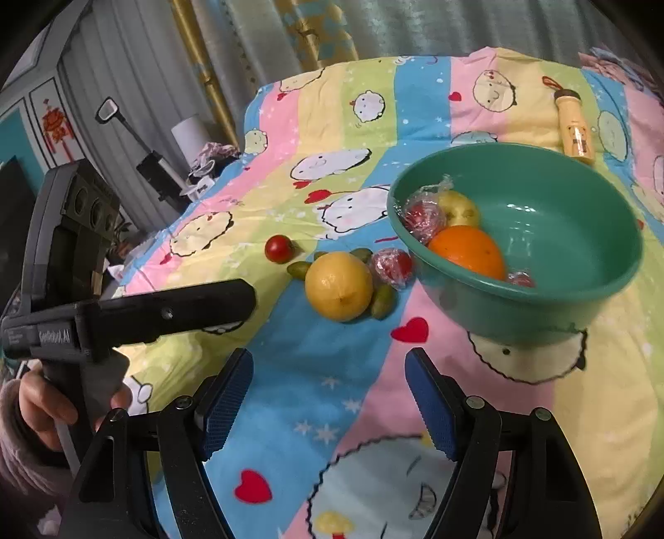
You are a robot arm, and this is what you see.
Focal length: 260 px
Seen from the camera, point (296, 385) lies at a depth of 17.1 centimetres.
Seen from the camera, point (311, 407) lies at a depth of 15.6 centimetres.
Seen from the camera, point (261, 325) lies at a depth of 23.0 centimetres.
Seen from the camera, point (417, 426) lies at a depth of 12.6 centimetres.
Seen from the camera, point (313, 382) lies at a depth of 16.9 centimetres.
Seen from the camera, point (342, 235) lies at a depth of 28.7 centimetres.
